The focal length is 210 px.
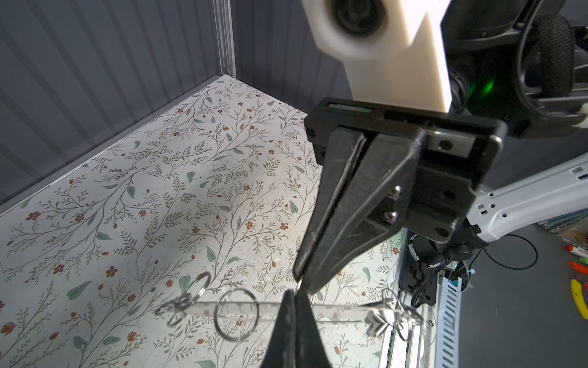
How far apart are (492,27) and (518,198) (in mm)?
300

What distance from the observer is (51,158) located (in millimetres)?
447

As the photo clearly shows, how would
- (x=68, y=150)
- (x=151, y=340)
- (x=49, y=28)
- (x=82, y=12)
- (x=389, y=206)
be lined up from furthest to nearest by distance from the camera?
(x=68, y=150) > (x=82, y=12) > (x=49, y=28) > (x=151, y=340) > (x=389, y=206)

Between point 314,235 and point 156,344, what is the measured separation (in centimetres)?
36.7

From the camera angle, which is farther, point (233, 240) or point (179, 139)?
point (179, 139)

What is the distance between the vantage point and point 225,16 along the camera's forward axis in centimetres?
65.3

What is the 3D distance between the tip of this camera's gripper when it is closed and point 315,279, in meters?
0.014

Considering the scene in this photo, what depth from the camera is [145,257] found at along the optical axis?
378 mm

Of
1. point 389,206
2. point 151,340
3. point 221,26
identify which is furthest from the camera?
point 221,26

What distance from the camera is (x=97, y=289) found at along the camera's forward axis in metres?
0.341

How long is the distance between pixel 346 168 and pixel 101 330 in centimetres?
43.8

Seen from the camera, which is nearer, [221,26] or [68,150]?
[68,150]

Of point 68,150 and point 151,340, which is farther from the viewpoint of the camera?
point 68,150

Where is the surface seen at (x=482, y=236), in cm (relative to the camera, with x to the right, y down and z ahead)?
(29.7, 7.7, 32.4)

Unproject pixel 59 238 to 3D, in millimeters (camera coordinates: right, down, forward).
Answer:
(-426, 92, 373)

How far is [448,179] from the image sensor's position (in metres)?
0.108

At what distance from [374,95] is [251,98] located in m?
0.640

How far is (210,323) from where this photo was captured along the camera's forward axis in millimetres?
339

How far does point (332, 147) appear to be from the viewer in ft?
0.391

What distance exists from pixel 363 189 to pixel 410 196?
0.043 metres

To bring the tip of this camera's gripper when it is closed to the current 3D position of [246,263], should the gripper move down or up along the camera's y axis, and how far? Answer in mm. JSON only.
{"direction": "down", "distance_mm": 92}

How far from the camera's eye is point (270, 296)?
37.4 centimetres

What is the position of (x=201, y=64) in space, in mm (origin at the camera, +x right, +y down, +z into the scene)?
(-309, -372, 686)

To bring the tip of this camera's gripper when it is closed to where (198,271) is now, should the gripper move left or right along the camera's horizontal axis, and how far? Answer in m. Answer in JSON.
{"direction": "left", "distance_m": 0.175}

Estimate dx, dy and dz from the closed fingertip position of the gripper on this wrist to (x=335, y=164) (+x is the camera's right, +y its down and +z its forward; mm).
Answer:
(23, -61, 19)

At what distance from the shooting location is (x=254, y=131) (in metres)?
0.603

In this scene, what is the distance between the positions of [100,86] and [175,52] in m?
0.214
